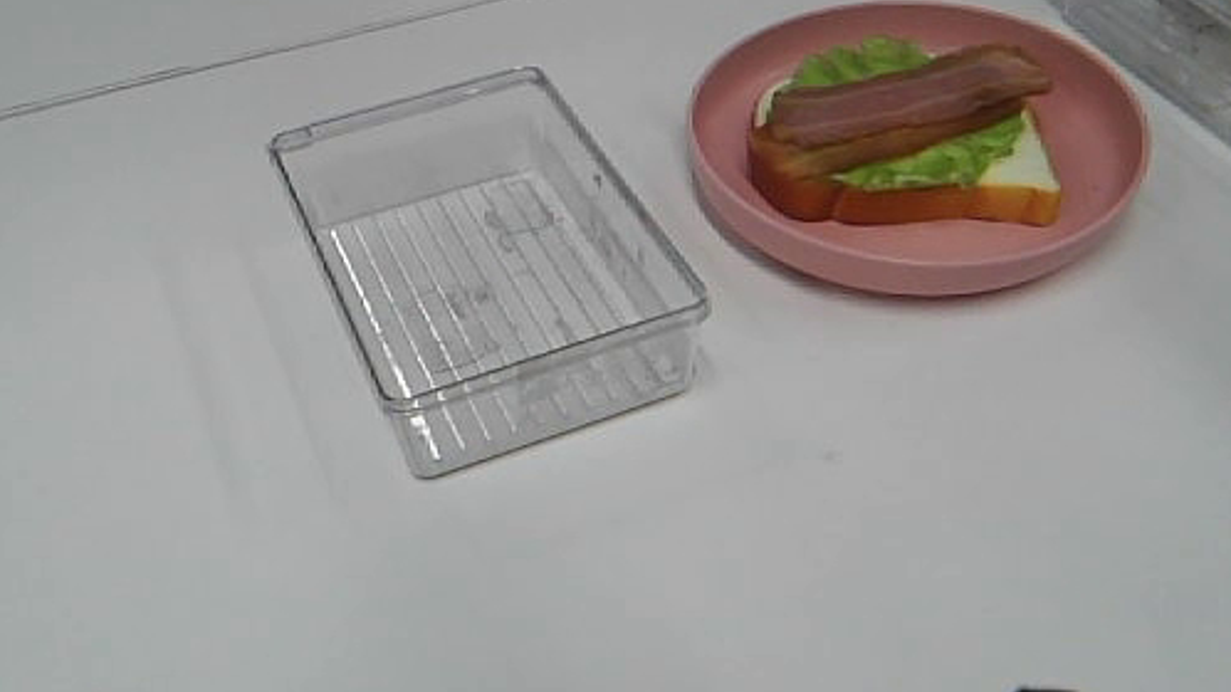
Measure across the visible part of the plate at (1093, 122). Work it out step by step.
True size ~ 20.4 cm
Opposite edges: (690, 149), (1148, 149)
Apparent size = 1148 - 690 = 458 px
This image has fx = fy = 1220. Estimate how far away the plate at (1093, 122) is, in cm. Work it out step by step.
Depth = focal length * true size / apparent size = 1220 * 20.4 / 458 = 54.3 cm
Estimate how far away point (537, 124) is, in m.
0.582
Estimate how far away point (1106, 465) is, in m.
0.467
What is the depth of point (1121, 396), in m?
0.492
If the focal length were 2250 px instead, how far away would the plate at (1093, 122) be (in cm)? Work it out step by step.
Depth = focal length * true size / apparent size = 2250 * 20.4 / 458 = 100.2 cm
